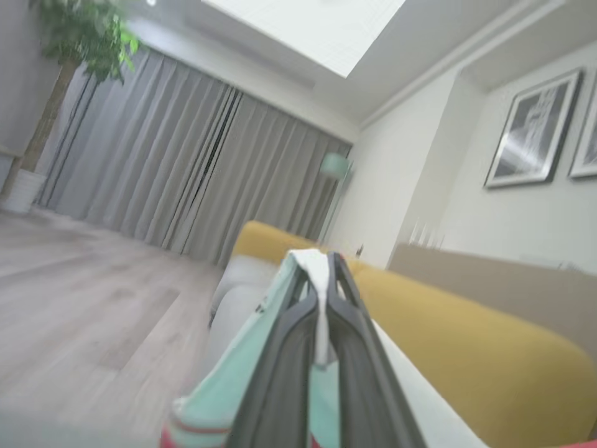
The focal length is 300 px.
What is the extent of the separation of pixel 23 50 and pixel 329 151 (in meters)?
2.976

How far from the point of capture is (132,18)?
11.221 feet

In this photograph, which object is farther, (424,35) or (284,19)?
(284,19)

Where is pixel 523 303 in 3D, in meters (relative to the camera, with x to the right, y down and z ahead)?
(0.801, 0.282, 1.003)

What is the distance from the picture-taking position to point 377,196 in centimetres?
259.2

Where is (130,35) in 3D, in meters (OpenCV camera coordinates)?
(-1.530, -1.723, 2.890)

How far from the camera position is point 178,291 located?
2.208 metres

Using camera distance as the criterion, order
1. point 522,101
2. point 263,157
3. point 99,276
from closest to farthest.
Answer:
point 522,101 < point 99,276 < point 263,157

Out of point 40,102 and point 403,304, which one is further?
point 40,102

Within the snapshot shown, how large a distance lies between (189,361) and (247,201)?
8.360 ft

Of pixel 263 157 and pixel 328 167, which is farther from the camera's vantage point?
pixel 263 157

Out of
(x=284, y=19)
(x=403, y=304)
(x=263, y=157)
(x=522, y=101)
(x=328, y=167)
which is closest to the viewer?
(x=403, y=304)

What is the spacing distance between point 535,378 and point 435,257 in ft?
3.220

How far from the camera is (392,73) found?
281.6 centimetres

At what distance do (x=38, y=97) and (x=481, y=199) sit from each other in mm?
3683

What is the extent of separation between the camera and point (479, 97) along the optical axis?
2120 mm

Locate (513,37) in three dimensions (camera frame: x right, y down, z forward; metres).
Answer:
(1.248, -1.087, 1.673)

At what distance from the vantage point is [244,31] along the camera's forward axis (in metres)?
3.137

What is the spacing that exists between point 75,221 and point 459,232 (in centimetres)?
358.0

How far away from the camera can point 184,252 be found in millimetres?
3560

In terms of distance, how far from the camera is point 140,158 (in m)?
3.478

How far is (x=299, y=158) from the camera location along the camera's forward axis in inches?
150.82

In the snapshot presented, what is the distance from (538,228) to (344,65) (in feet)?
7.751
